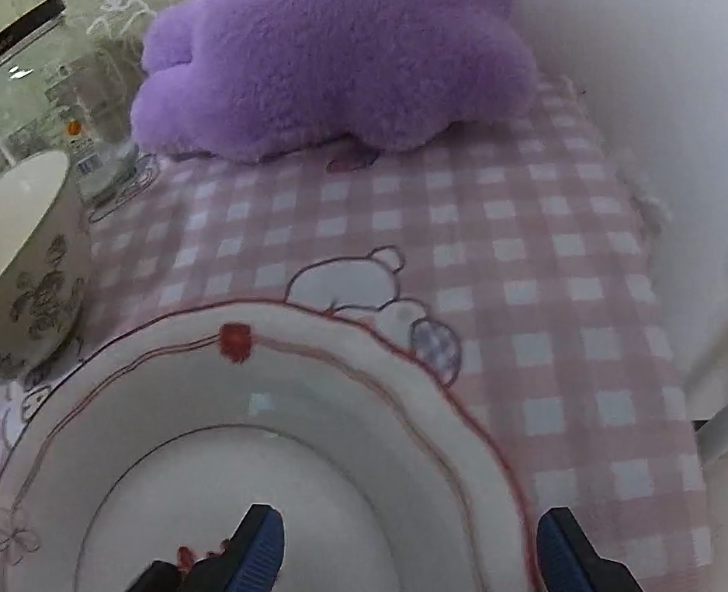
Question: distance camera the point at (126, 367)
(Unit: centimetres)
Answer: Approximately 14.5 cm

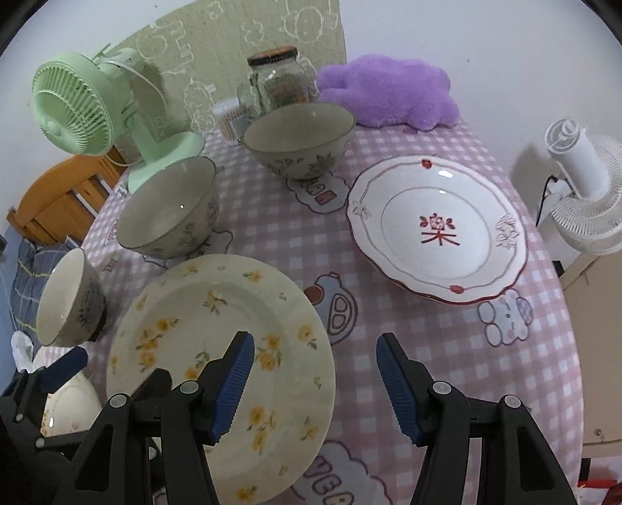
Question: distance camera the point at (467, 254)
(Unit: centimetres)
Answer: Approximately 20.8 cm

